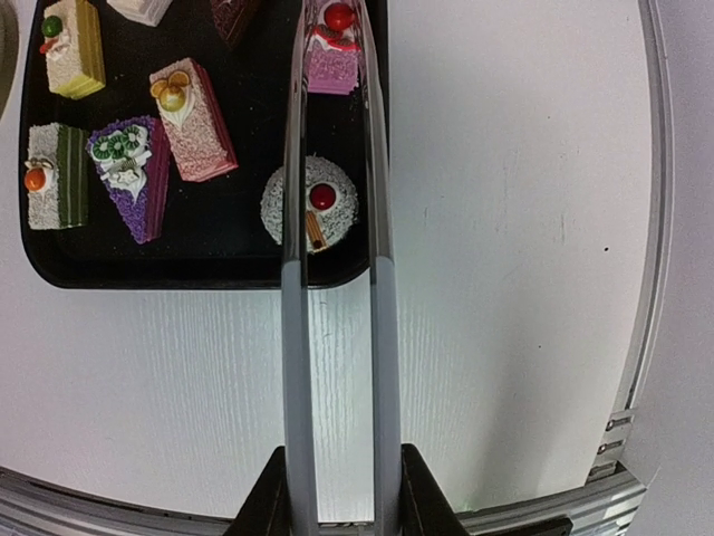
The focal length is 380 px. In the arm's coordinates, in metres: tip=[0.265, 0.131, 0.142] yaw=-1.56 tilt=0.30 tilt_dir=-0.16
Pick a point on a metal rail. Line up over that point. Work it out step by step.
Metal rail: at (642, 335)
Going straight down, the gripper lands at: (334, 313)
Offset right in the image ≈ 0.284 m
Offset up in the image ≈ -0.047 m
Image right, in the arm's axes = (cos(yaw), sin(yaw)) = (cos(-1.56), sin(-1.56)) = (0.011, -1.000)
Image up, in the arm's axes = (-sin(yaw), cos(yaw)) = (1.000, 0.011)
Move = offset right * image right + offset up * image up = 0.284 * (0.011, -1.000) + (-0.047) * (1.000, 0.011) = (-0.044, -0.285) m
Goal = tip + move = (0.265, 0.131) + (-0.044, -0.285) = (0.221, -0.154) m
Distance to move = sqrt((-0.044)^2 + (-0.285)^2) = 0.288 m
Lined up to begin with (within 0.02 m)? 0.288 >= 0.02, so no
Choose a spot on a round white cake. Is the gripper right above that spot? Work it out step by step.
Round white cake: at (324, 201)
Going straight down, the gripper lands at: (334, 313)
Offset right in the image ≈ -0.004 m
Offset up in the image ≈ 0.068 m
Image right, in the arm's axes = (cos(yaw), sin(yaw)) = (cos(-1.56), sin(-1.56)) = (0.011, -1.000)
Image up, in the arm's axes = (-sin(yaw), cos(yaw)) = (1.000, 0.011)
Move = offset right * image right + offset up * image up = -0.004 * (0.011, -1.000) + 0.068 * (1.000, 0.011) = (0.068, 0.005) m
Goal = tip + move = (0.265, 0.131) + (0.068, 0.005) = (0.333, 0.136) m
Distance to move = sqrt(0.068^2 + 0.005^2) = 0.068 m
Lined up (within 0.02 m)? 0.068 >= 0.02, so no
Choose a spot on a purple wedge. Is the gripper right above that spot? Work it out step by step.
Purple wedge: at (128, 174)
Going straight down, the gripper lands at: (334, 313)
Offset right in the image ≈ -0.110 m
Offset up in the image ≈ 0.088 m
Image right, in the arm's axes = (cos(yaw), sin(yaw)) = (cos(-1.56), sin(-1.56)) = (0.011, -1.000)
Image up, in the arm's axes = (-sin(yaw), cos(yaw)) = (1.000, 0.011)
Move = offset right * image right + offset up * image up = -0.110 * (0.011, -1.000) + 0.088 * (1.000, 0.011) = (0.087, 0.111) m
Goal = tip + move = (0.265, 0.131) + (0.087, 0.111) = (0.352, 0.242) m
Distance to move = sqrt(0.087^2 + 0.111^2) = 0.141 m
Lined up (within 0.02 m)? 0.141 >= 0.02, so no
